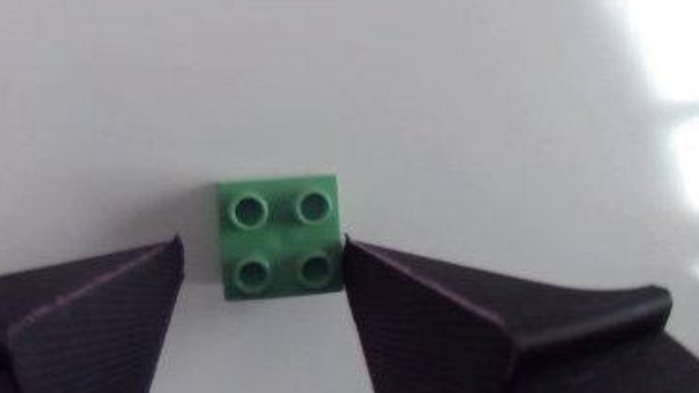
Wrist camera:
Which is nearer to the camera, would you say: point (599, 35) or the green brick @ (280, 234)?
the green brick @ (280, 234)

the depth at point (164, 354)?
approximately 12.0 centimeters

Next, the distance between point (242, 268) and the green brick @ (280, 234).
approximately 1.3 centimeters

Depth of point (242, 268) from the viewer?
approximately 10.1 centimeters

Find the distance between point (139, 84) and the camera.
approximately 11.3 centimeters

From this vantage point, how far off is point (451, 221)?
approximately 14.0 centimeters

